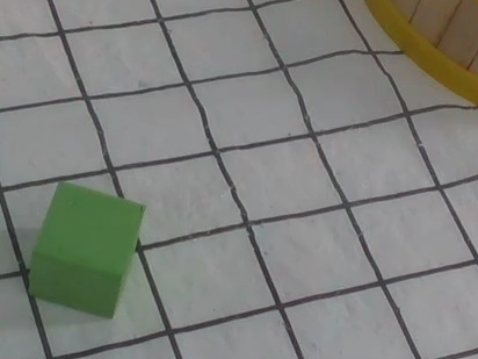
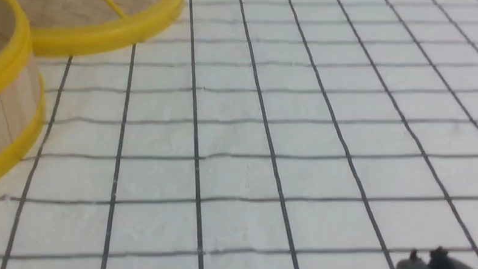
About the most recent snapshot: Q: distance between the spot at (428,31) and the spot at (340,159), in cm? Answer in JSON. {"answer_cm": 21.3}
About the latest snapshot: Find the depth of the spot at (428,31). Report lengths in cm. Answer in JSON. {"answer_cm": 50.0}
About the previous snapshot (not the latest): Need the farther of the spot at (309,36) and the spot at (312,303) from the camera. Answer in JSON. {"answer": "spot at (309,36)"}
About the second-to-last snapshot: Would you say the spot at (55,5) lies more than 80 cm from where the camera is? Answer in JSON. {"answer": false}
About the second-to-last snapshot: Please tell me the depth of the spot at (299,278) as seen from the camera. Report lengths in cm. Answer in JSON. {"answer_cm": 44.5}
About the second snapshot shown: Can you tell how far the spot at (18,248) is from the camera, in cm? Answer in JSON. {"answer_cm": 27.2}
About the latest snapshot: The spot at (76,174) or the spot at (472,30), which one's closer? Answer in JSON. {"answer": "spot at (76,174)"}
